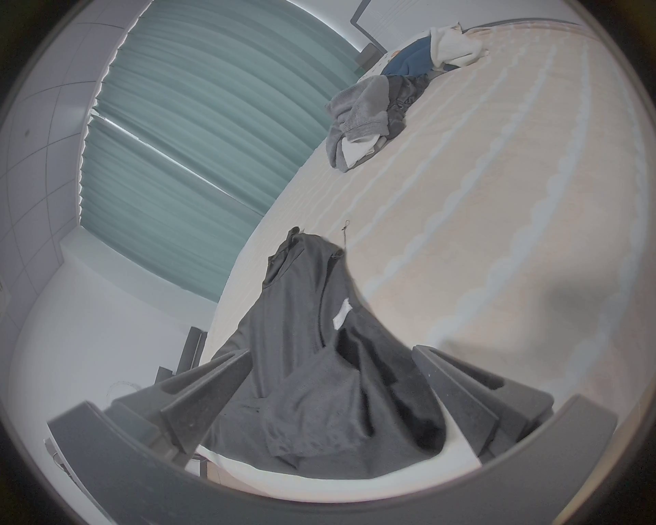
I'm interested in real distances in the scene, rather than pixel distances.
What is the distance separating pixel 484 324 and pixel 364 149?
1.141ft

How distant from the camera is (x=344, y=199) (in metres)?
0.318

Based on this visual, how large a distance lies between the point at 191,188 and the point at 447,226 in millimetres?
2028

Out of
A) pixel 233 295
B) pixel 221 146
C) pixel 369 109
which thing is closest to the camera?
pixel 369 109

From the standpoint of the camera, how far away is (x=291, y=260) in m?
0.364

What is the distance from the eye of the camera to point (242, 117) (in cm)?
112.0

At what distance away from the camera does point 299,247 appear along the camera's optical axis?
0.369 metres

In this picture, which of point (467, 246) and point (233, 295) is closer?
point (467, 246)

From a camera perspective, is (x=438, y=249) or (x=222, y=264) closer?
(x=438, y=249)

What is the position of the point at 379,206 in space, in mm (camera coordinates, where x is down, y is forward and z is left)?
(-74, 228, -70)

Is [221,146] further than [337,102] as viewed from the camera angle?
Yes

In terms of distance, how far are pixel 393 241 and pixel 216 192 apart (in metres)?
1.845

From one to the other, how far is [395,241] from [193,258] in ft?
7.906

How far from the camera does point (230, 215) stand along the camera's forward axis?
1.651 m

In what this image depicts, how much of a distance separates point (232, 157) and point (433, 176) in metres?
1.701

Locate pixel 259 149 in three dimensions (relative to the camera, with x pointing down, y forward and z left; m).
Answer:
(-0.968, 1.319, 0.583)

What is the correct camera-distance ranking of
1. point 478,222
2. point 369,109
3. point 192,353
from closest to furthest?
point 478,222 < point 369,109 < point 192,353

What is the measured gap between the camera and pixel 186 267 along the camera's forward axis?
192.3cm

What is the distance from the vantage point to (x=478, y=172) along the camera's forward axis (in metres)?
0.126

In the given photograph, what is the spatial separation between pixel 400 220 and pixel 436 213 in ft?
0.139

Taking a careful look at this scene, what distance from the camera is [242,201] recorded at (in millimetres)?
1583

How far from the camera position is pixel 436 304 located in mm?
117

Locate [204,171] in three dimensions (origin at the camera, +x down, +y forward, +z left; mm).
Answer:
(-841, 1327, 1131)
